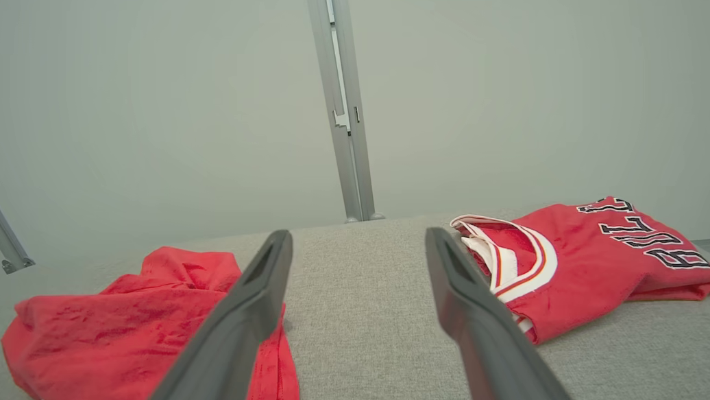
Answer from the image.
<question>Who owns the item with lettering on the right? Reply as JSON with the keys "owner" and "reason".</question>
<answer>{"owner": null, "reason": "I can't tell who owns it from the photo."}</answer>
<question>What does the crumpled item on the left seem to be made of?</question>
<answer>It seems to be made of soft fabric.</answer>
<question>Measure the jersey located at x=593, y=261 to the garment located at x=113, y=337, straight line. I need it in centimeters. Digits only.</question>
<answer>41.0</answer>
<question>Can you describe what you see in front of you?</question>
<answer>Between my two gripper fingers and to either side, I see a grey surface with a crumpled red cloth on the left and a red jersey with white trim and black-and-white lettering on the right, in front of a pale wall with a metal post.</answer>
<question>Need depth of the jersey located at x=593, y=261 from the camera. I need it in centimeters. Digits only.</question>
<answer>30.4</answer>
